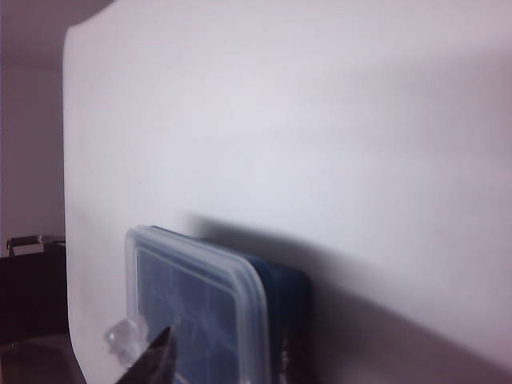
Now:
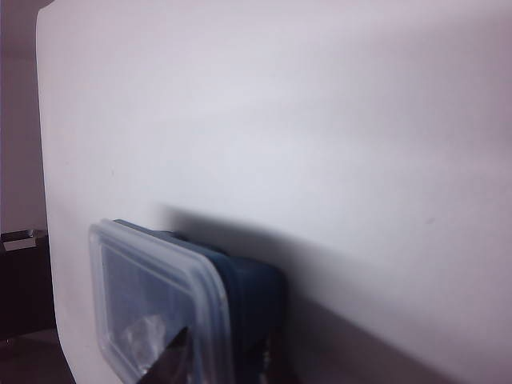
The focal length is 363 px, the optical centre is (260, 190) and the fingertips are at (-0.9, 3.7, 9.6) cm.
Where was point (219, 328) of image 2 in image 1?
[257, 323]
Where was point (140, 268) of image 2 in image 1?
[178, 269]
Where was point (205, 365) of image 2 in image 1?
[244, 357]
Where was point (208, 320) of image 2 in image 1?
[249, 315]
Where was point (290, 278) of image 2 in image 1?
[316, 282]
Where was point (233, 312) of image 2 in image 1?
[270, 309]
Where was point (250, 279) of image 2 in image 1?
[281, 281]
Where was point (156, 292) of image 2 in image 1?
[193, 290]
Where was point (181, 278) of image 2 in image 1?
[223, 277]
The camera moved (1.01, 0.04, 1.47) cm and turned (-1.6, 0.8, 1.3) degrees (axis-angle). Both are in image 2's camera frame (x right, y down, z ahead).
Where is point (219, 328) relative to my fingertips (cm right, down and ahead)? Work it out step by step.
In image 1: (257, 323)
Lens distortion: small
With the camera's turn undone = (257, 323) rotated by (1.6, -0.8, -1.3) degrees = (255, 312)
Disparity in x = 255 - 219 = 36 px
Pixels from centre = 255 - 260 = -5 px
Depth = (focal length * move right - pixels from centre * move ahead) / disparity = (363 * 1.01 - (-5) * 1.47) / 36 = (366.63 - (-7.35)) / 36 = 373.98 / 36 = 10.4 cm
Right of the camera = (x - centre x) * depth / focal length = (219 - 260) * 10.4 / 363 = -1.2 cm
Down from the camera = (y - centre y) * depth / focal length = (328 - 190) * 10.4 / 363 = 4.0 cm
Offset = (right, down, depth) - fingertips = (-1.2, 4.0, 10.4) - (-0.9, 3.7, 9.6) = (-0.3, 0.3, 0.8) cm
Would the fingertips close on that exact spot? maybe
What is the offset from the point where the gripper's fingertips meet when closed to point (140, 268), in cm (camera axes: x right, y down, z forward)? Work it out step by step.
In image 1: (178, 269)
Lens distortion: small
With the camera's turn undone = (178, 269) rotated by (1.6, -0.8, -1.3) degrees = (175, 261)
Disparity in x = 175 - 140 = 35 px
Pixels from centre = 175 - 260 = -85 px
Depth = (focal length * move right - pixels from centre * move ahead) / disparity = (363 * 1.01 - (-85) * 1.47) / 35 = (366.63 - (-124.95)) / 35 = 491.58 / 35 = 14.0 cm
Right of the camera = (x - centre x) * depth / focal length = (140 - 260) * 14.0 / 363 = -4.6 cm
Down from the camera = (y - centre y) * depth / focal length = (268 - 190) * 14.0 / 363 = 3.0 cm
Offset = (right, down, depth) - fingertips = (-4.6, 3.0, 14.0) - (-0.9, 3.7, 9.6) = (-3.7, -0.7, 4.4) cm
Would the fingertips close on that exact spot? no
